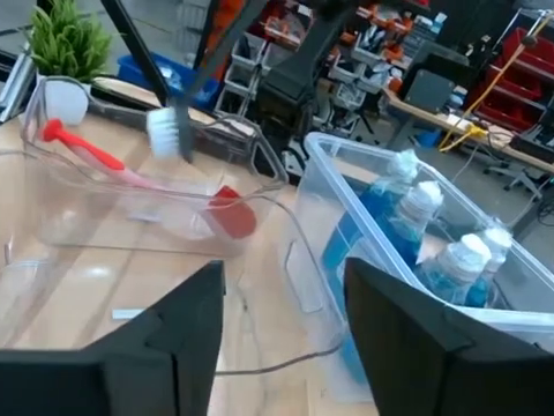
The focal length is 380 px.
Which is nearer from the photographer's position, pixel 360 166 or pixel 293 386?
pixel 293 386

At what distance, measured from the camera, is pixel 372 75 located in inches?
79.33

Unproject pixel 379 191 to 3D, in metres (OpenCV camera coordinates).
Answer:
(0.111, -0.018, 0.418)

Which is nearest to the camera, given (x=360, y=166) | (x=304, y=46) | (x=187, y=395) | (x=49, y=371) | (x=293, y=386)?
(x=49, y=371)

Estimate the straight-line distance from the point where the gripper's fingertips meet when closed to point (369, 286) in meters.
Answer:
0.030

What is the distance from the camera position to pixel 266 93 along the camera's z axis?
56.7cm

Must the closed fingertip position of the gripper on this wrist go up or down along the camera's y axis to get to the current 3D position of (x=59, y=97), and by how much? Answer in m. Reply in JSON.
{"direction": "up", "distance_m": 0.166}

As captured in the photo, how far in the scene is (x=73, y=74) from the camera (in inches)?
18.16

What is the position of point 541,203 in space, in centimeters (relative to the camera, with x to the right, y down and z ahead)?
(166.9, -2.5, 248.0)

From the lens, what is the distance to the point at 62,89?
18.22 inches

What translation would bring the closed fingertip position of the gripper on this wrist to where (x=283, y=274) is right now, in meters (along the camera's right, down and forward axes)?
(0.005, 0.057, 0.320)

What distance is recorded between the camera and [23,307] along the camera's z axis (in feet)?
0.902

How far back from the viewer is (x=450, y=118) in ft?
7.043

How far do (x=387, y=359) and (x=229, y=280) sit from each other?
0.320 m

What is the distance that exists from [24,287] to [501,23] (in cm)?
458.7

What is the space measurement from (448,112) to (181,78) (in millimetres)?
1566

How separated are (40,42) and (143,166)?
7.78 inches

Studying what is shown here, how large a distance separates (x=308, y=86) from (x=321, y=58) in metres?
0.043

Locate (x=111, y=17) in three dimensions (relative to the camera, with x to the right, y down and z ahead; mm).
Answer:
(-229, -263, 493)

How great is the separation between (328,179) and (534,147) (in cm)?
235.1

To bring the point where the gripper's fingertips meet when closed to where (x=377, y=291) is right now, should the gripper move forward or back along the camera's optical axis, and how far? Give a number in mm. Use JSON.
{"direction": "back", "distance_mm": 25}

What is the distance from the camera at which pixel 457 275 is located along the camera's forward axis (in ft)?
1.008

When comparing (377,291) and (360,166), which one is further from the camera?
(360,166)

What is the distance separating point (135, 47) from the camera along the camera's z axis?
51.4 centimetres

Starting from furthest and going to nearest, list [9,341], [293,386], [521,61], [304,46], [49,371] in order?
[521,61] > [304,46] > [293,386] > [9,341] > [49,371]

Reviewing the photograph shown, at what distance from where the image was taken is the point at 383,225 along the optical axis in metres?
0.386

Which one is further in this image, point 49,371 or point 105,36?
point 105,36
